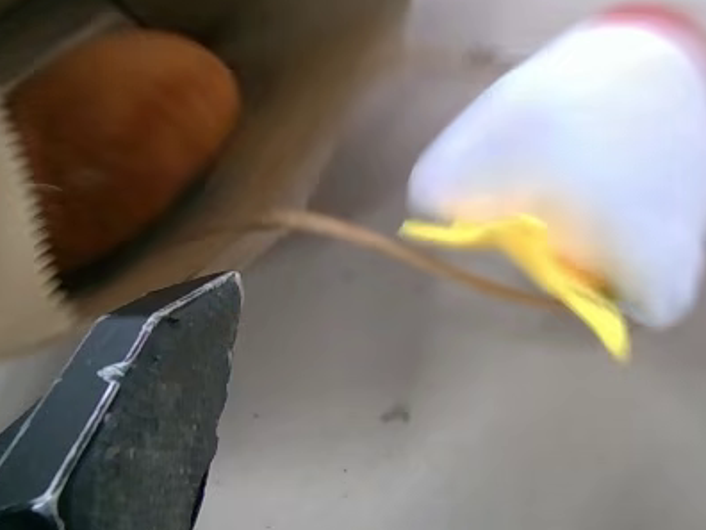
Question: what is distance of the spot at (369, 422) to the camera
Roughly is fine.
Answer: 19 cm

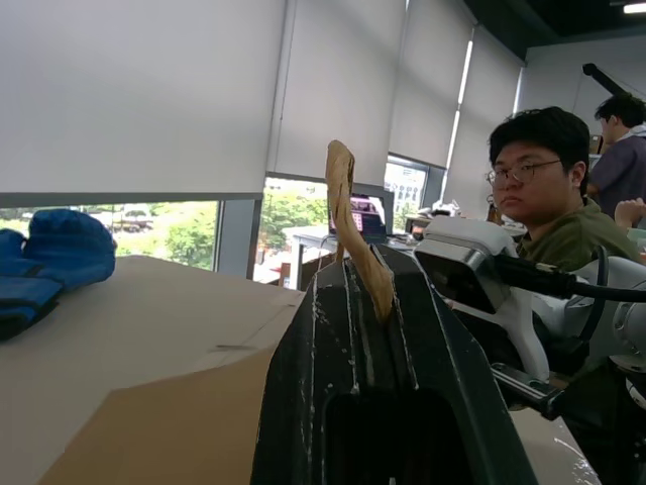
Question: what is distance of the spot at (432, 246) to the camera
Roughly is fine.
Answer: 20 cm

